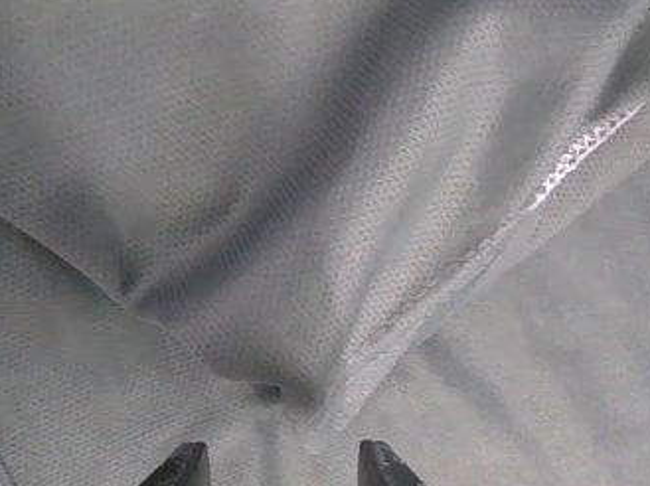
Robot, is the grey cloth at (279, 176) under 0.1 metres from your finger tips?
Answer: yes
